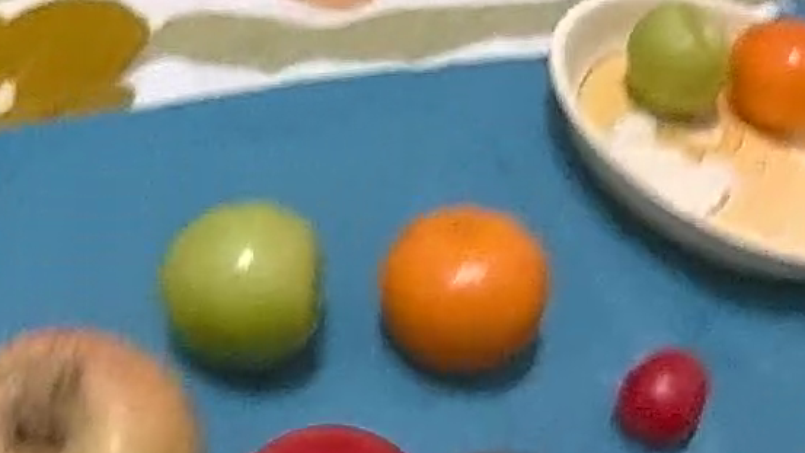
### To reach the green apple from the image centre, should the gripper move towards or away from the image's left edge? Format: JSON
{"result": "towards"}

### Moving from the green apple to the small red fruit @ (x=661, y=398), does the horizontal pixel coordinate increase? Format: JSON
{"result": "yes"}

